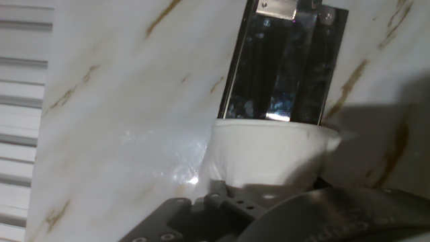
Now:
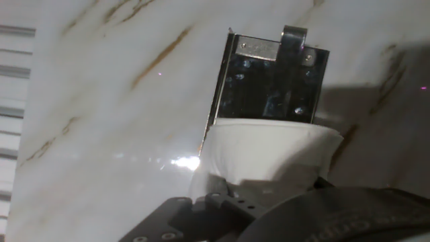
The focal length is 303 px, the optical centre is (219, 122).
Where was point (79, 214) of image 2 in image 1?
[100, 157]
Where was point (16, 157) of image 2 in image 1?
[41, 107]
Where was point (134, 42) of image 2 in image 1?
out of view
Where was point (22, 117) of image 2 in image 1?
[46, 67]
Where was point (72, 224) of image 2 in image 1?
[94, 166]
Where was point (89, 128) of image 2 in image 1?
[108, 75]
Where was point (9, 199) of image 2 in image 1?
[34, 146]
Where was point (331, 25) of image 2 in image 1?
out of view
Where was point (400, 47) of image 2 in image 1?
out of view
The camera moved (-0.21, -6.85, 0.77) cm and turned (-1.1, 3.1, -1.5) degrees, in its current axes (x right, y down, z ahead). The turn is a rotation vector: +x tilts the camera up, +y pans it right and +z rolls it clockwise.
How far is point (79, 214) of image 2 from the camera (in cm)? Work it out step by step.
Same point in image 1: (100, 157)
Lens distortion: small
Without the rotation = (100, 157) rotated by (1.1, -3.1, 1.5) degrees = (80, 148)
Parallax in y = 148 − 214 = -66 px
Pixels from centre = 148 − 122 = 26 px
Depth = (focal length × move down − pixels from centre × move ahead) ÷ parallax = (303 × (-6.85) − 26 × 0.77) ÷ (-66) = (-2075.55 − 20.02) ÷ (-66) = -2095.57 ÷ (-66) = 31.8 cm
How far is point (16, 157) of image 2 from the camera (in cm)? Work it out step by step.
Same point in image 1: (41, 107)
Lens distortion: small
Without the rotation = (41, 107) rotated by (1.1, -3.1, 1.5) degrees = (19, 96)
Parallax in y = 96 − 157 = -61 px
Pixels from centre = 96 − 122 = -26 px
Depth = (focal length × move down − pixels from centre × move ahead) ÷ parallax = (303 × (-6.85) − (-26) × 0.77) ÷ (-61) = (-2075.55 − (-20.02)) ÷ (-61) = -2055.53 ÷ (-61) = 33.7 cm
